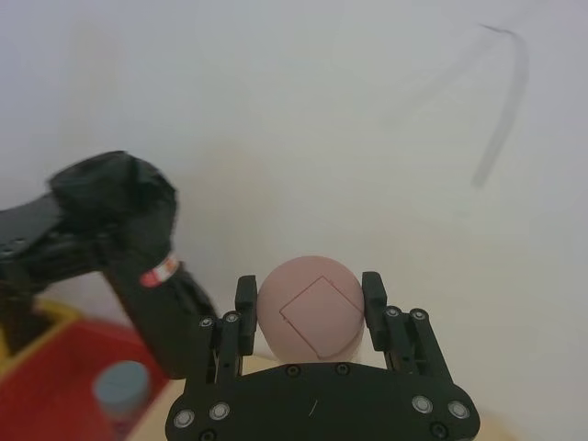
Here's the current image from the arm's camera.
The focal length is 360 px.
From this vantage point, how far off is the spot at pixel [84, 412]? 41.9 centimeters
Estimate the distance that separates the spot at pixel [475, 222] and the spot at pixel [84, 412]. 46.8 centimeters
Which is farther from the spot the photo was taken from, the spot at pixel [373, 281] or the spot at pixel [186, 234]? the spot at pixel [186, 234]
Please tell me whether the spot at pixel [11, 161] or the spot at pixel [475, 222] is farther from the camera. the spot at pixel [11, 161]
